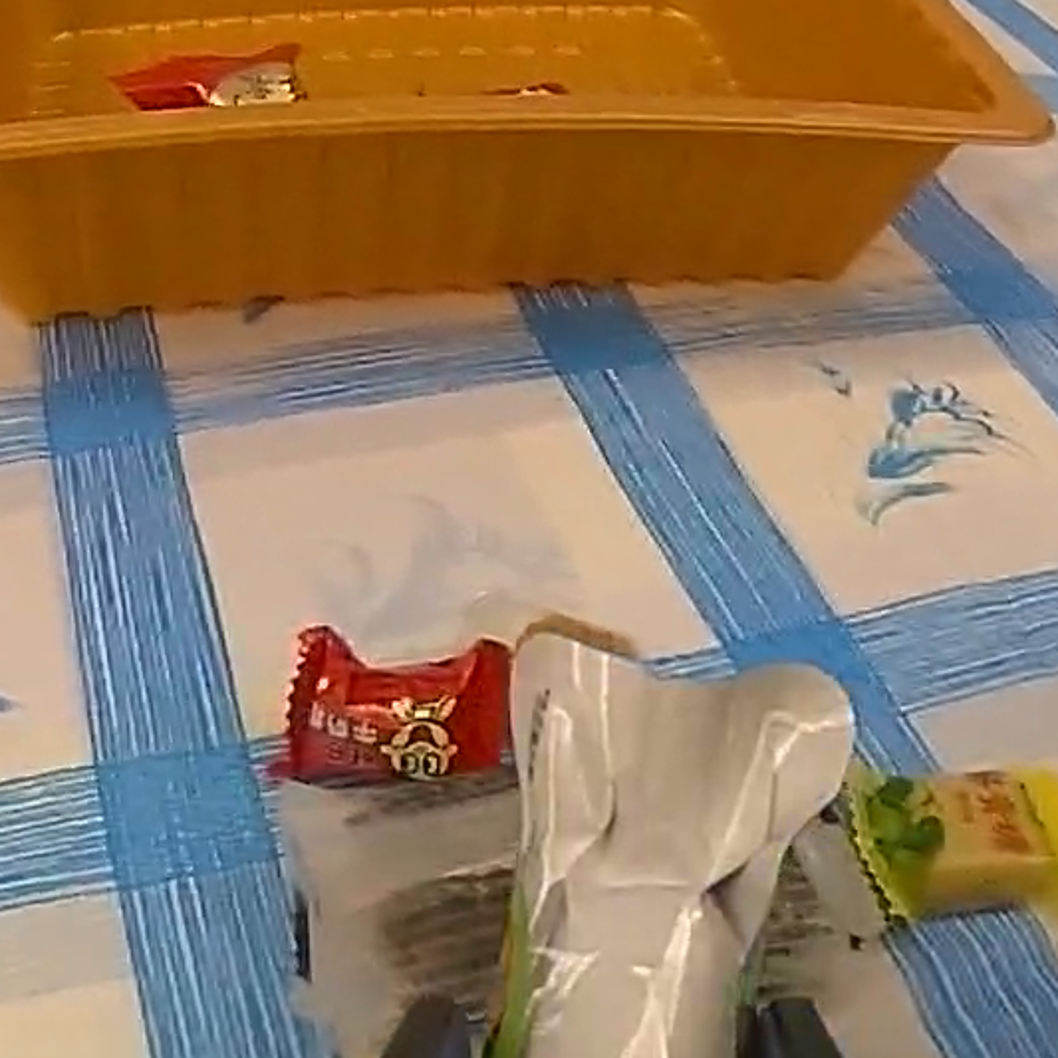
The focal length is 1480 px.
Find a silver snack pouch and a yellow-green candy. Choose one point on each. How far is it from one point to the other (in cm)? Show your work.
Silver snack pouch: pixel (638, 967), depth ≈ 15.2 cm
Yellow-green candy: pixel (977, 838), depth ≈ 24.4 cm
Offset in the image plane ≈ 5.9 cm
Depth offset = 24.4 - 15.2 = 9.2 cm
Total distance = √(offset in the image plane² + depth offset²) = √(5.9² + 9.2²) = 10.9 cm
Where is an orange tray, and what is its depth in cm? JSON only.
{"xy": [439, 213], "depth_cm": 32.5}
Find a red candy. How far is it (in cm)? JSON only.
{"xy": [390, 719], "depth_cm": 23.7}
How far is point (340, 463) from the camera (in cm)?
30.8
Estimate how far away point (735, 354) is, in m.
0.351
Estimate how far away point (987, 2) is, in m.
0.537
